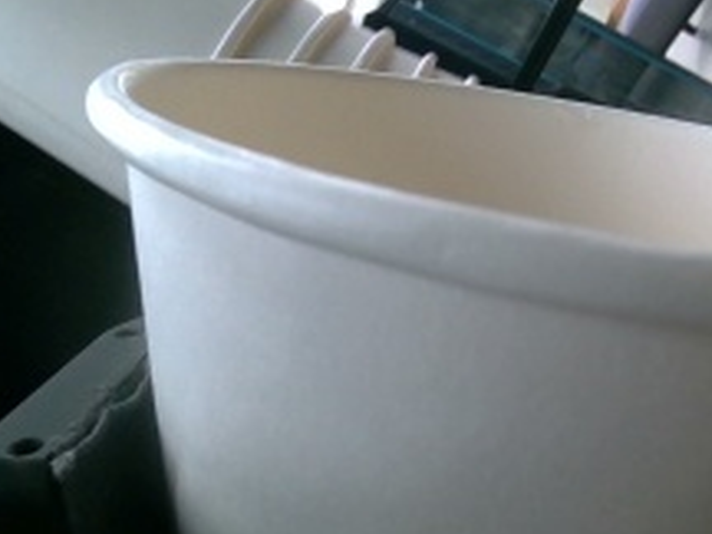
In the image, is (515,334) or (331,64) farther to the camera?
(331,64)

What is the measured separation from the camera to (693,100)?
1.959 m

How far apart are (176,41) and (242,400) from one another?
16.0cm

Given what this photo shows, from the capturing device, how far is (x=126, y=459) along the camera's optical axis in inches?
2.75

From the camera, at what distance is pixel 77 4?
200mm

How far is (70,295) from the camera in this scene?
61.33 inches

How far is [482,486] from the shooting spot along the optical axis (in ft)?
0.156

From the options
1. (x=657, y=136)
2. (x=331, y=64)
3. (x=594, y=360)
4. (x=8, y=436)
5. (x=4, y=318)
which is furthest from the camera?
(x=4, y=318)

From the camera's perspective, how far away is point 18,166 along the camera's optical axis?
1.559 metres

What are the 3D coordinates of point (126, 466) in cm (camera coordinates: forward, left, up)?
(7.0, 2.2, -1.9)

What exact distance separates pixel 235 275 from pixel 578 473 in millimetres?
27

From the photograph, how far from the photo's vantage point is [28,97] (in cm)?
20.9

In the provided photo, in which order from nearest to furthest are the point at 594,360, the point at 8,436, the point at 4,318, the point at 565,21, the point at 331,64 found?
the point at 594,360
the point at 8,436
the point at 331,64
the point at 565,21
the point at 4,318

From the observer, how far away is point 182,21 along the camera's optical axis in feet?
0.641

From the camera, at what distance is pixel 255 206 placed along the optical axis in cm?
4.6

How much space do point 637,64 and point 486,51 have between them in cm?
61.2

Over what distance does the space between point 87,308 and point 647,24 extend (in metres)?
2.645

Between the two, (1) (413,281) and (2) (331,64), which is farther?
(2) (331,64)

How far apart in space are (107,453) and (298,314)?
2.9 cm

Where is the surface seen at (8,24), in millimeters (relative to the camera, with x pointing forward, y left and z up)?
(205, 92, 64)

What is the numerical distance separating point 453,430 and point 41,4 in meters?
0.196

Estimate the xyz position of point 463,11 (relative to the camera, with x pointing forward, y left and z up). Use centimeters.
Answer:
(176.2, -26.6, 62.1)

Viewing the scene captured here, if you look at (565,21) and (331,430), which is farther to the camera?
(565,21)
